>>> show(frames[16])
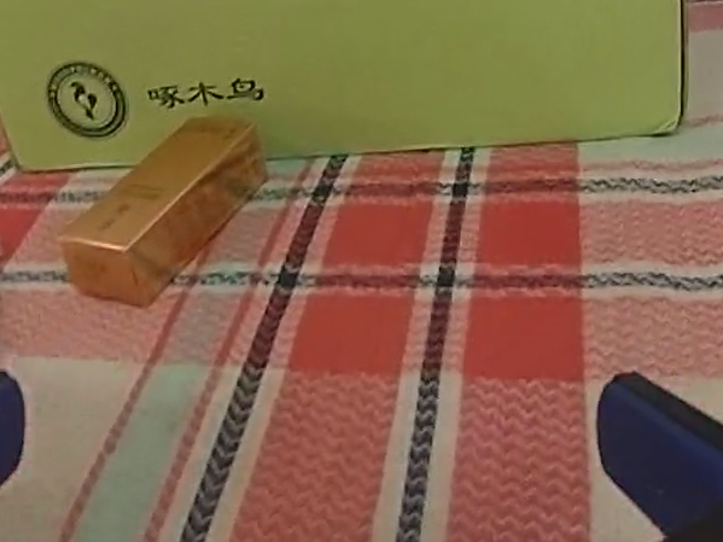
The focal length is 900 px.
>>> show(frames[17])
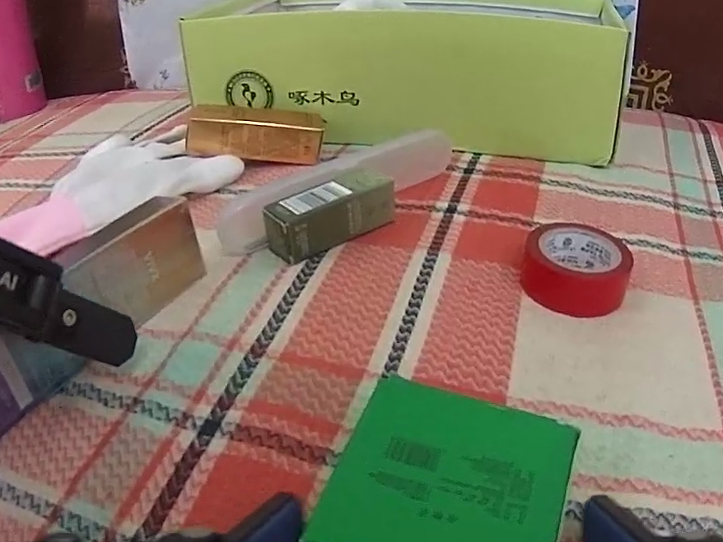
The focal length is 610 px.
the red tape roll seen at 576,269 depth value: 0.24 m
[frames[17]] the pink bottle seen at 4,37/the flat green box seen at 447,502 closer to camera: The flat green box
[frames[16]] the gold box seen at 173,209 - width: 0.04 m
